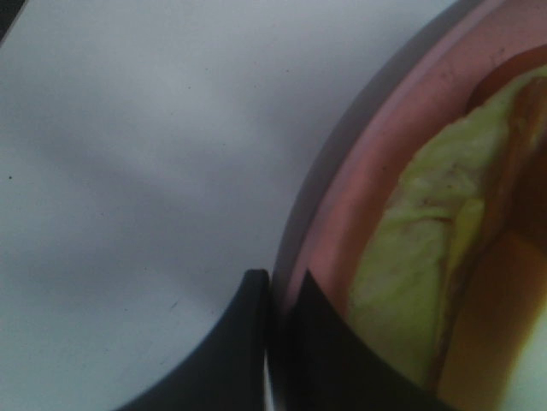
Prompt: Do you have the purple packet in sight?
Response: No.

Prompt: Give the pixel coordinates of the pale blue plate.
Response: No pale blue plate in this image.

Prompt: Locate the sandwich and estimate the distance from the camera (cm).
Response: (410, 258), 12 centimetres

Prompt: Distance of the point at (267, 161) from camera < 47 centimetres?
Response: Yes.

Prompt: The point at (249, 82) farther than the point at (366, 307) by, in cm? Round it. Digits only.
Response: 9

